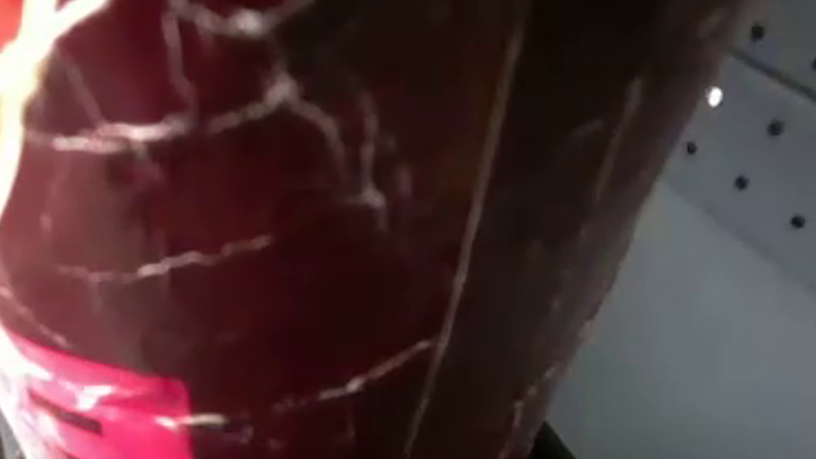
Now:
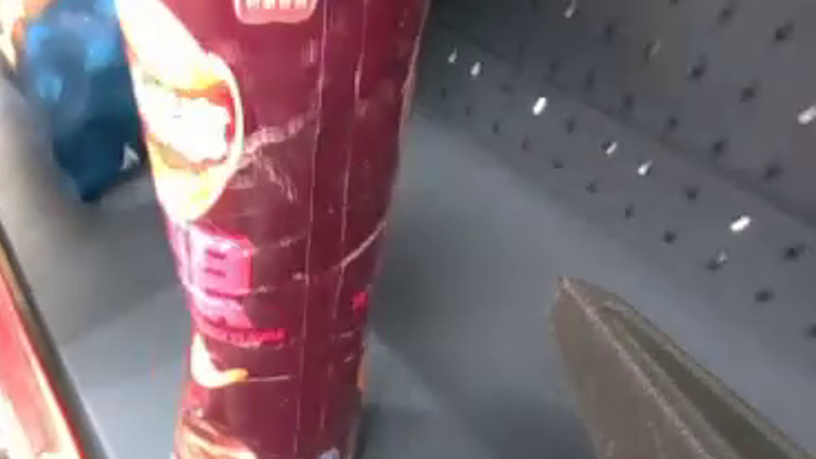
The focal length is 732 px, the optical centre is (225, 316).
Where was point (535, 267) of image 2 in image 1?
[646, 297]
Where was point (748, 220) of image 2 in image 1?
out of view
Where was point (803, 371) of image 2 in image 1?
out of view
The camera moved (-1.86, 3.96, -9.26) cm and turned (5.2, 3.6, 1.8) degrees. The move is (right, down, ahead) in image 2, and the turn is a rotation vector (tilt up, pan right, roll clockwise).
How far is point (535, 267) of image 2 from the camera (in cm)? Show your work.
Same point in image 1: (646, 297)
Lens distortion: small
Corrected for the turn = (646, 297) rotated by (-5.2, -3.6, -1.8) degrees = (587, 351)
Shift in y = 351 - 267 = 84 px
Pixels from centre = 351 - 316 = 35 px
Depth = (focal length * move down - pixels from centre * move ahead) / shift = (732 * 3.96 - 35 * (-9.26)) / 84 = (2898.72 - (-324.1)) / 84 = 3222.82 / 84 = 38.4 cm
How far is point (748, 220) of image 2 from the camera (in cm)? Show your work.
Same point in image 1: out of view, so can't triangulate
Depth by eye ≈ 33.5 cm
